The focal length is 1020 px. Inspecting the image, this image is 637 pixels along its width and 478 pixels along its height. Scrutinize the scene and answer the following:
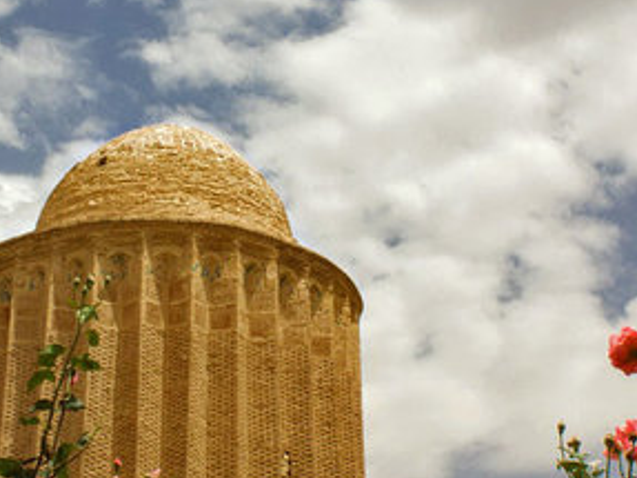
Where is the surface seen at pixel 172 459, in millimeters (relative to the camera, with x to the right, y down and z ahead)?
(-1653, 2479, 11395)

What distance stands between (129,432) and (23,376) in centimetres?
160

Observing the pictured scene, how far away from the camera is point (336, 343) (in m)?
13.2

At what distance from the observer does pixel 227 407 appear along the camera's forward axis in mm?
11806

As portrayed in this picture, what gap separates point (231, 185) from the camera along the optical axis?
544 inches

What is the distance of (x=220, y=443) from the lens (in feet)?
38.2

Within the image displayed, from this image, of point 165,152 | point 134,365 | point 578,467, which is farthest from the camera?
point 165,152

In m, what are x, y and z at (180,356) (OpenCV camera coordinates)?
(-1.62, 1.38, 11.88)

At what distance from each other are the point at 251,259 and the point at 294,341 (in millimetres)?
1157

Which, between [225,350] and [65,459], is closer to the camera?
[65,459]

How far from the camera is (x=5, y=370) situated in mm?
12091

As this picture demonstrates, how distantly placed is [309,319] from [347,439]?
1.59m

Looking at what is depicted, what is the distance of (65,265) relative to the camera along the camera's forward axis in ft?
40.7

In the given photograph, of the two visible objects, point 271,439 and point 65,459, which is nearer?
point 65,459

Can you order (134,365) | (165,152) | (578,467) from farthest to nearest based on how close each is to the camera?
(165,152), (134,365), (578,467)

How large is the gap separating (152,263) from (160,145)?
7.77ft

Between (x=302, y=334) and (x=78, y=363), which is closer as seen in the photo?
(x=78, y=363)

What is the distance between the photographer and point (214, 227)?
1260cm

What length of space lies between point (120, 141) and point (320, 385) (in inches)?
180

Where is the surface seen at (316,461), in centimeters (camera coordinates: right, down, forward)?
(-3, 267, 1220)

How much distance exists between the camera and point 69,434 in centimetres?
1133

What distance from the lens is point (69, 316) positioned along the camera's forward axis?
12.3 meters

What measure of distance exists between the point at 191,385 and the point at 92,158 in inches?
165
